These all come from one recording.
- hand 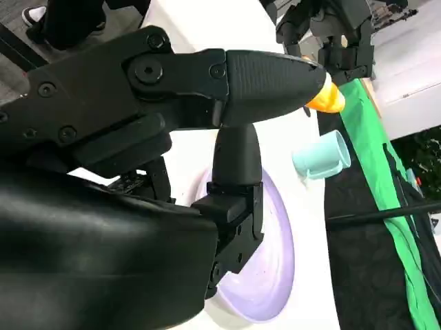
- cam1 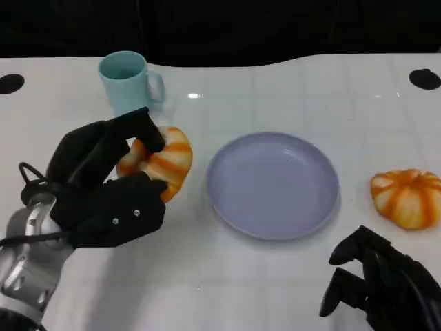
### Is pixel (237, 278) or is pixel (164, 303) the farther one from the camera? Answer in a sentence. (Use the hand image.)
I think pixel (237, 278).

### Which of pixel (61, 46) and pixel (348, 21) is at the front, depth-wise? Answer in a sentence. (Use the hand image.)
It looks like pixel (348, 21) is nearer.

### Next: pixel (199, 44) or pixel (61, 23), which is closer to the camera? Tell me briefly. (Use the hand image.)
Going with pixel (199, 44).

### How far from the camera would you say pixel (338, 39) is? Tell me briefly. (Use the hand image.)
Roughly 10.8 in.

